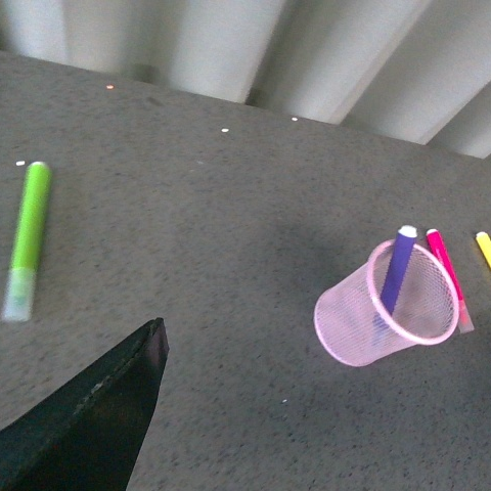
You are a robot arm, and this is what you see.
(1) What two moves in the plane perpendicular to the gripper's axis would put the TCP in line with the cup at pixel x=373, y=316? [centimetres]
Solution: Right 5.5 centimetres; down 12.7 centimetres.
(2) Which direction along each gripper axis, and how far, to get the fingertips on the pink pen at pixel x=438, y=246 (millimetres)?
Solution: Right 176 millimetres; down 178 millimetres; forward 364 millimetres.
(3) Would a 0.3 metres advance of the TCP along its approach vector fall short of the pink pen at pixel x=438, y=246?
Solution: Yes.
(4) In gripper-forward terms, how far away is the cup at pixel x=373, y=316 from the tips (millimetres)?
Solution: Roughly 165 millimetres.
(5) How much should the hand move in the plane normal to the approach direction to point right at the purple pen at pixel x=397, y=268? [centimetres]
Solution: Right 8.1 centimetres; down 11.3 centimetres.
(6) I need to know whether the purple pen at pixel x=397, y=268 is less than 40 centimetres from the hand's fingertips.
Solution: Yes.
